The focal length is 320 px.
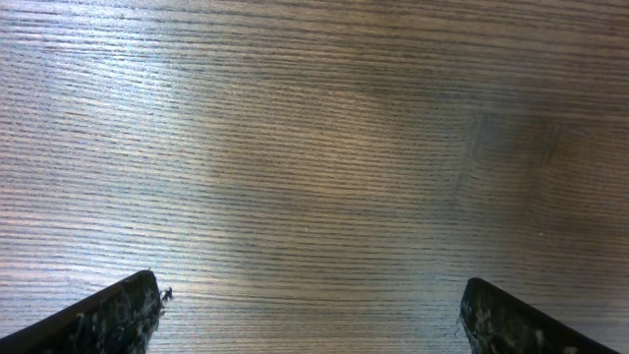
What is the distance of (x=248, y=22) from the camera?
4.46 inches

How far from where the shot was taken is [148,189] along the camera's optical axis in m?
0.13

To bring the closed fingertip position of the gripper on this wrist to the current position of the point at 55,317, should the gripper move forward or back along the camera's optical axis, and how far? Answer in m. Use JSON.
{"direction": "back", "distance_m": 0.031}

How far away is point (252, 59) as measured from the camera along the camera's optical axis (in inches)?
4.62

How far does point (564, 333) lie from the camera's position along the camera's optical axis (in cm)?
6.2

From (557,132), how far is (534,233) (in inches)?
1.94

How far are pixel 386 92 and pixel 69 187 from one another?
13.1 cm

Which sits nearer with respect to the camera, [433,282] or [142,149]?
[142,149]

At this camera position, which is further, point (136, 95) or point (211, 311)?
point (211, 311)

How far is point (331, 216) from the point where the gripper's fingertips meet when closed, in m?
0.05

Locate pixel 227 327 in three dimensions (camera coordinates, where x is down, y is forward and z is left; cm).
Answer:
(7.3, 15.4, 4.3)

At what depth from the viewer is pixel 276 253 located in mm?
143

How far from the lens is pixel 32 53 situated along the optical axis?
110 mm

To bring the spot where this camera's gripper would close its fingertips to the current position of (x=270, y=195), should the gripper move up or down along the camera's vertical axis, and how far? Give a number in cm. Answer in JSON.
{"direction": "up", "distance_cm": 2.6}

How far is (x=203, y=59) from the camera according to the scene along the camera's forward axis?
0.12 metres

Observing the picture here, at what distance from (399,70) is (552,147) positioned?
7.9 centimetres

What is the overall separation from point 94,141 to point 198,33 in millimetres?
57

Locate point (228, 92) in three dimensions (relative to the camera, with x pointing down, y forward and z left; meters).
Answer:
(-0.032, 0.120, 0.033)

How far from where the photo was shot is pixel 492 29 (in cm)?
12.2

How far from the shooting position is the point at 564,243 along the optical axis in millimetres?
157

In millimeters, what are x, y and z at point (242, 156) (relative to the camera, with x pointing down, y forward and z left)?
(-8, 128, 30)

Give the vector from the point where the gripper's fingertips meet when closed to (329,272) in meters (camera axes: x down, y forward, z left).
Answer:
(0.011, 0.054, -0.007)

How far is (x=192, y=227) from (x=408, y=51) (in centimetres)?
11.3

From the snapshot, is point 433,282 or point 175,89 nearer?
point 175,89

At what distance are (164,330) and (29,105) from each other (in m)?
0.11
